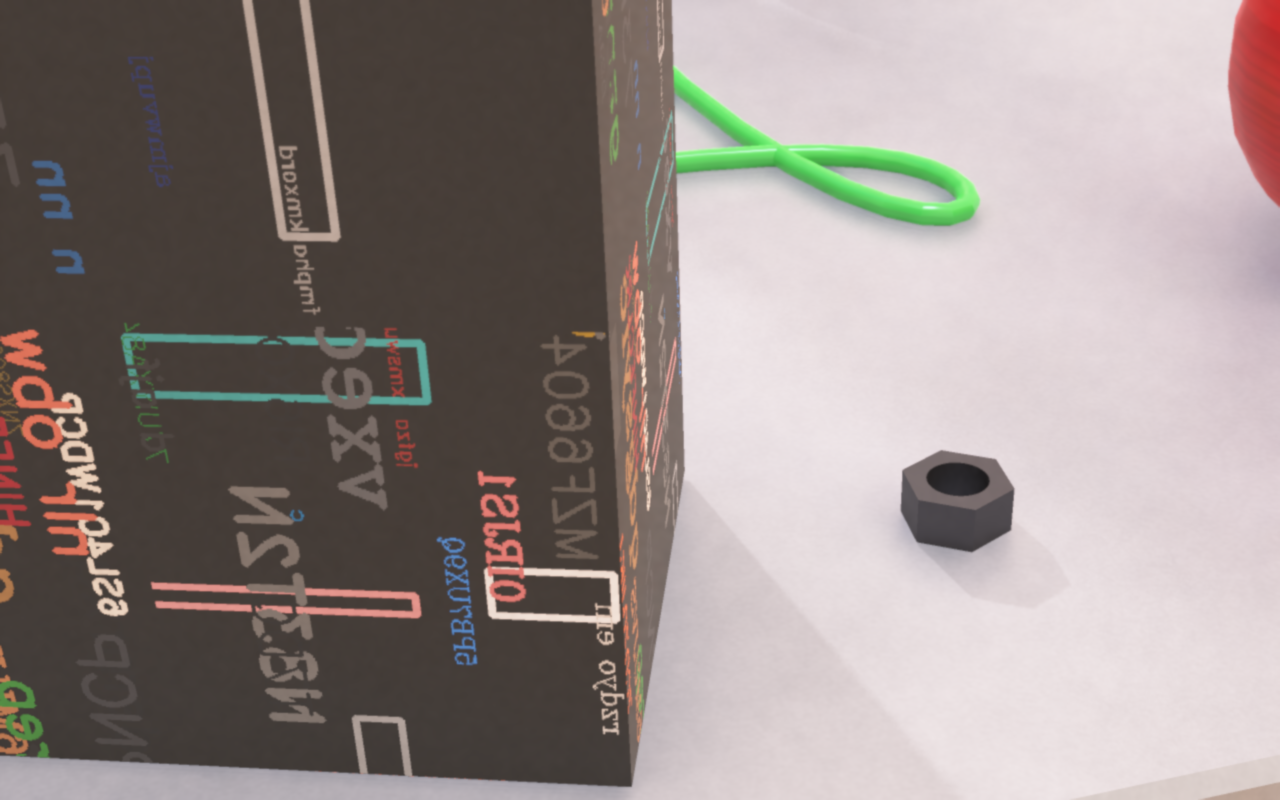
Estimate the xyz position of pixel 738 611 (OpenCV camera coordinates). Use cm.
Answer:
(1.2, 2.6, 21.8)

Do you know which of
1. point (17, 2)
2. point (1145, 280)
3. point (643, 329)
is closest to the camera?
point (17, 2)

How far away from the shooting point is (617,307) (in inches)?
6.61

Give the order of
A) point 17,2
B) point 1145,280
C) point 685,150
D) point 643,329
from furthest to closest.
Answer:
point 685,150, point 1145,280, point 643,329, point 17,2

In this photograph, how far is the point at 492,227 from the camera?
0.158 m

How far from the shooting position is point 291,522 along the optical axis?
177 mm

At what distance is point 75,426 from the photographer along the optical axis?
0.174m

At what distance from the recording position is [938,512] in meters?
0.225

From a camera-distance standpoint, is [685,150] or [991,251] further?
[685,150]

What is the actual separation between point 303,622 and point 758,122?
8.00 inches

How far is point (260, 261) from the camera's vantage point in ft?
0.533

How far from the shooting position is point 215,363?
169mm

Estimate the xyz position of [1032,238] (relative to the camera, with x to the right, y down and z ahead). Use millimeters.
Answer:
(69, -28, 308)

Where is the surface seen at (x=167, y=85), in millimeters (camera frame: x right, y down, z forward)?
(-42, -28, 155)

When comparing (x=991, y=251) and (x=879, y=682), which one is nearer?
(x=879, y=682)

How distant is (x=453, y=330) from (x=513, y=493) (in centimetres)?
1.8

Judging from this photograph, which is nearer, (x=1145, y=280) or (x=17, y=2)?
(x=17, y=2)

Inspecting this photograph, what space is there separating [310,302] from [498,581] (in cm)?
3.5

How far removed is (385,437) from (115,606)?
3.8 cm

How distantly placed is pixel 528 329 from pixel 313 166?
24 millimetres

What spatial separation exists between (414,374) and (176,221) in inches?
1.02

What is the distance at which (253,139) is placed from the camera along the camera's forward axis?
15.6 cm

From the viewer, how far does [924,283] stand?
0.294 m
